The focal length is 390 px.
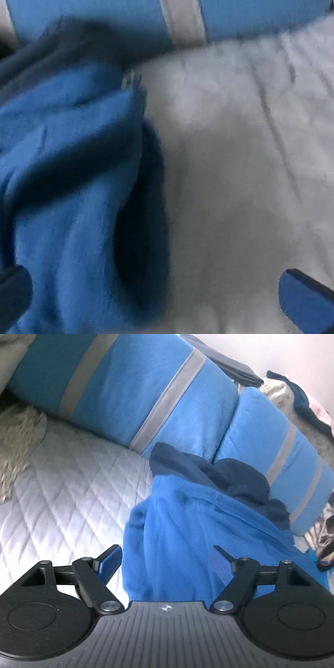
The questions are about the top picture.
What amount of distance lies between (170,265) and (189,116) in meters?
0.150

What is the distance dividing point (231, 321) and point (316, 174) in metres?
0.123

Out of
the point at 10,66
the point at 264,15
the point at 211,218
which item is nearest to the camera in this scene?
the point at 211,218

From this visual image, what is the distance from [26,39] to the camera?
1.422 ft

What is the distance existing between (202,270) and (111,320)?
0.224 ft

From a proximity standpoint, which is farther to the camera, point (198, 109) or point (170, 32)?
point (170, 32)

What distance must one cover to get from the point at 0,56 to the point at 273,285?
1.250ft

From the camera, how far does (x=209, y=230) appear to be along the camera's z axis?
9.85 inches

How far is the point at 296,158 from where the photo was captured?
27.9 cm

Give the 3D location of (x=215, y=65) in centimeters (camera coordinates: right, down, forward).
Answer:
(5.0, -10.4, 38.7)

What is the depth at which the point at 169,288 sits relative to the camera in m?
0.225

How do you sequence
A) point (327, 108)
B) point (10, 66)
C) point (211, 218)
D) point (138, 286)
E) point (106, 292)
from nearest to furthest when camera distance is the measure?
point (106, 292) → point (138, 286) → point (211, 218) → point (327, 108) → point (10, 66)

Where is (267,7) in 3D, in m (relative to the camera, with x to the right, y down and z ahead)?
(0.116, -0.184, 0.412)

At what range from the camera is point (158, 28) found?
1.403 feet

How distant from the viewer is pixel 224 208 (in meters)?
0.260

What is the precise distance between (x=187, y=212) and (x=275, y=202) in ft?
0.197

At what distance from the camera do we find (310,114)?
1.023 feet

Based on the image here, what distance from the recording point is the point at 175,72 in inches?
15.51

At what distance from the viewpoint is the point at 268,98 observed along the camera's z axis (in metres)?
0.341

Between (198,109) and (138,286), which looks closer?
(138,286)

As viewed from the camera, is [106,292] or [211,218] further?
[211,218]

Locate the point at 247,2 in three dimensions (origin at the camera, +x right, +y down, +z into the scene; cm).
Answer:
(9.1, -18.7, 40.9)

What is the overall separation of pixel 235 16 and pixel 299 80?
12.2cm
